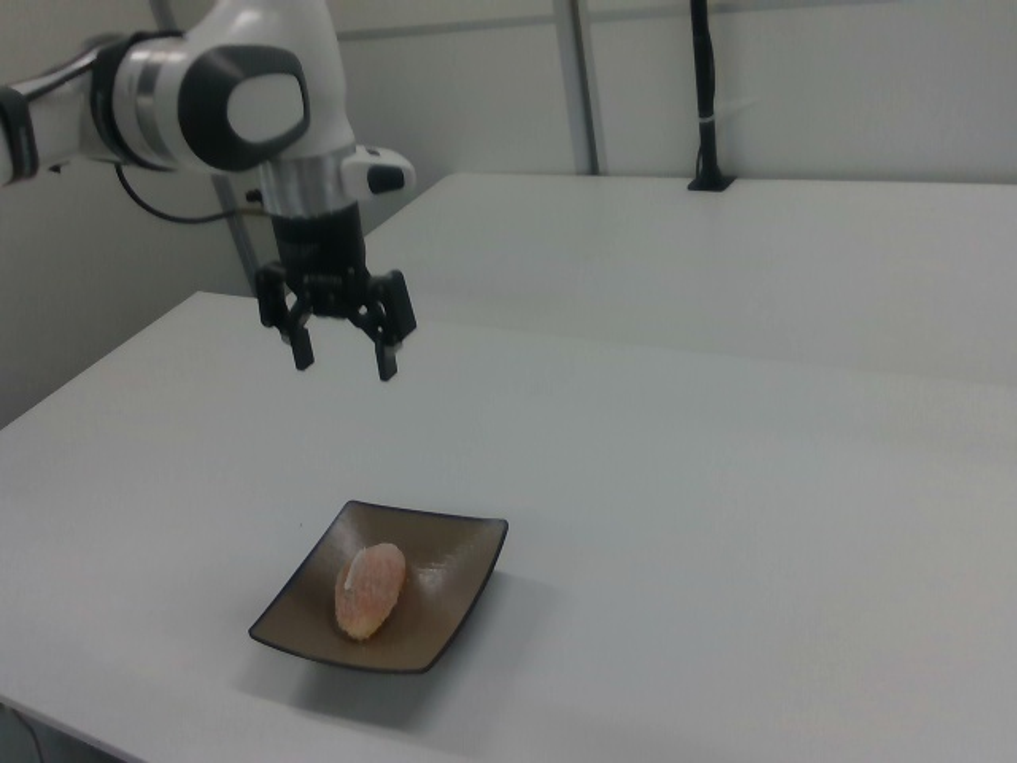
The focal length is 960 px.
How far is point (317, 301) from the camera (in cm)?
86.8
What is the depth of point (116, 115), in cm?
70.3
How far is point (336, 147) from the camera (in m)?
0.79
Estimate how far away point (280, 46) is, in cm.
72.0
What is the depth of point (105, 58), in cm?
71.5
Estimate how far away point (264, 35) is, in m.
0.71
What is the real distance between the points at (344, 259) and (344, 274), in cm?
1.9
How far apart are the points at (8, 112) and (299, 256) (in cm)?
24.1
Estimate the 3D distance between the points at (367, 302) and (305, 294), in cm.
5.6
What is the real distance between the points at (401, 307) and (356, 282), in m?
0.04
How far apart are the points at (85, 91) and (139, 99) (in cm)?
5.9
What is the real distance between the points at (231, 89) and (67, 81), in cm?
13.7
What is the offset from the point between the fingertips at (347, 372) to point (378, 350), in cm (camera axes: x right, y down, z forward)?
3.6, -2.0, -4.3
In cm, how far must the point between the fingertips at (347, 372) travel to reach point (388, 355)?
6.1
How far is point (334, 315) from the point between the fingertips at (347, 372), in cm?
6.7
